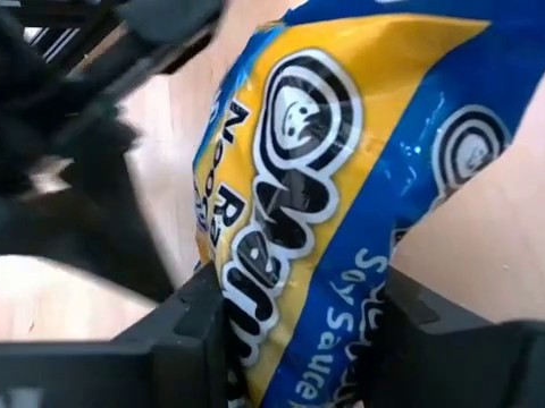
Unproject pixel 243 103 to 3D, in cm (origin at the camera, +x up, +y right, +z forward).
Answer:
(2.1, -0.6, 7.6)

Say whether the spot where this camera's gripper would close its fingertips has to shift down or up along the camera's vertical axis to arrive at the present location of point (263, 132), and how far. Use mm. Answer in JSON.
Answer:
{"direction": "up", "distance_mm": 33}

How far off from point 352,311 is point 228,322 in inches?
1.00

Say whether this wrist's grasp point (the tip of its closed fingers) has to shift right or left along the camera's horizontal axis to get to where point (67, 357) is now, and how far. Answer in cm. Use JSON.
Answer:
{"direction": "left", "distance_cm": 2.3}

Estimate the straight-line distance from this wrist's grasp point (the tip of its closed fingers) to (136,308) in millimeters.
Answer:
111

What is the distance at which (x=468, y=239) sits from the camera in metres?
0.11

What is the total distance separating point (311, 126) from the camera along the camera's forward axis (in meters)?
0.07

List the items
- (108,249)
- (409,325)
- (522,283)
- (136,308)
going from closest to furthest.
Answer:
1. (409,325)
2. (522,283)
3. (108,249)
4. (136,308)

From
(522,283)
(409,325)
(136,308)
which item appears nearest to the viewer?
(409,325)

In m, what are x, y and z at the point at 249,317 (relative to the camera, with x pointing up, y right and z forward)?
(-0.023, -0.005, 0.075)

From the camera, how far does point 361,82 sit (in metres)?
0.06

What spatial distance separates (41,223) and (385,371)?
0.406ft

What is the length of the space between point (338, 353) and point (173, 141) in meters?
0.17

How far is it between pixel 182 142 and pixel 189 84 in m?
0.04

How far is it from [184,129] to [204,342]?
0.17m

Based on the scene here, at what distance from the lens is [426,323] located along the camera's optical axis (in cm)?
6.3

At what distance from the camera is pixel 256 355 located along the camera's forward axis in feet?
0.25

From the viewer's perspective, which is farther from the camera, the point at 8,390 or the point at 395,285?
the point at 395,285

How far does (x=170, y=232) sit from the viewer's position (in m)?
0.19

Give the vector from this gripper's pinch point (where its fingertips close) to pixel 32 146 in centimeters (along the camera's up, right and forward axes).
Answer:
(3.8, -8.5, 1.0)

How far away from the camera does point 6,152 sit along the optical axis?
11.6cm

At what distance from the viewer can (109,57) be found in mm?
122

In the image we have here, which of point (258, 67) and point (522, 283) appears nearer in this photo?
point (258, 67)

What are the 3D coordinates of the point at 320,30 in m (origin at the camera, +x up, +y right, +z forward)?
(0.030, 0.008, 0.065)

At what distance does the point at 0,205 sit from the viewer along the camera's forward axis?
12.1 cm

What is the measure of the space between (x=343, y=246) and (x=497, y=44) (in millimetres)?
40

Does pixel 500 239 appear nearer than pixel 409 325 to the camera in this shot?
No
